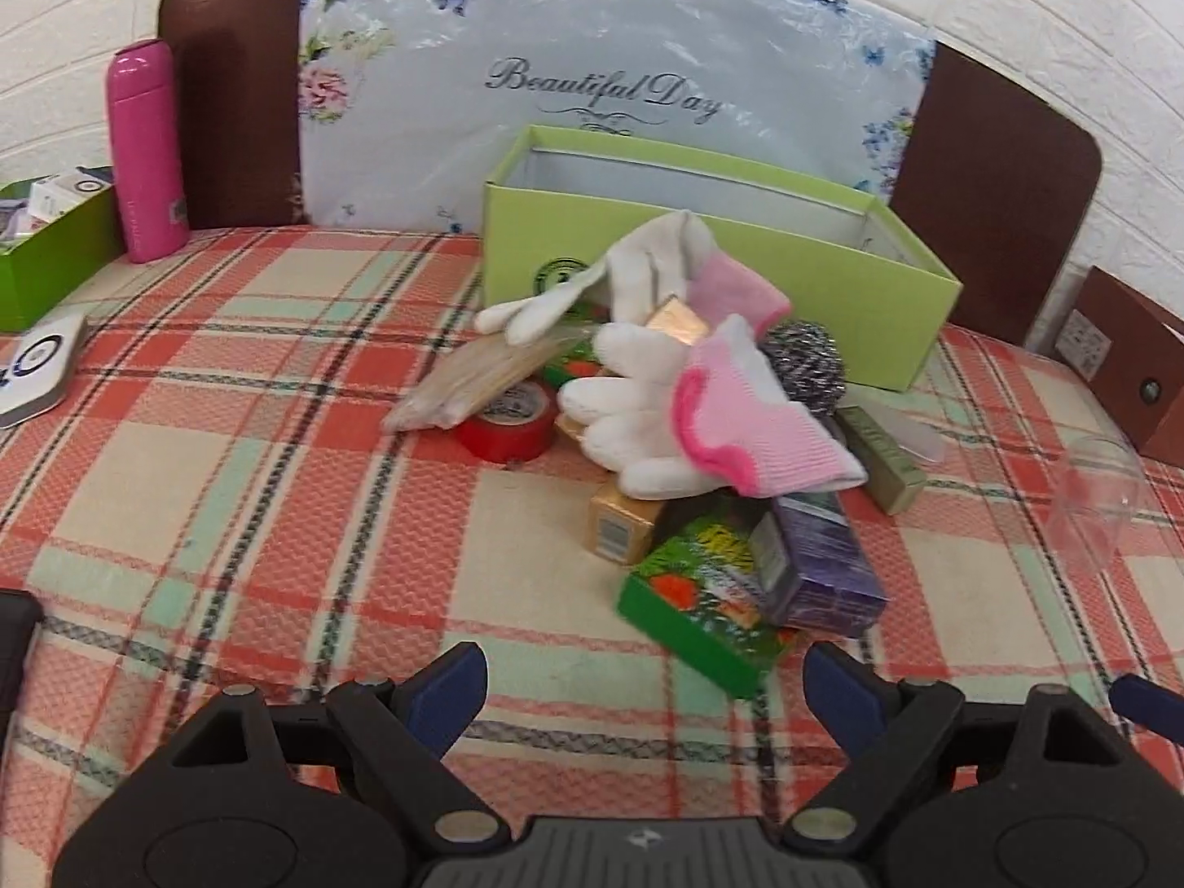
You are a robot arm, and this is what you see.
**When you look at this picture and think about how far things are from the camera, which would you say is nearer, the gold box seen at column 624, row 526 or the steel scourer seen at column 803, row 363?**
The gold box

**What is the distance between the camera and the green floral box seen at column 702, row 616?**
20.5 cm

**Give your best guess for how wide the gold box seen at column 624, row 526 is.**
2.6 cm

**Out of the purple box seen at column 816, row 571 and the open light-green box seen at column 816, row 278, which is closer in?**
The purple box

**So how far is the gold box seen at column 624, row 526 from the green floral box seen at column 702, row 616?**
4.5 cm

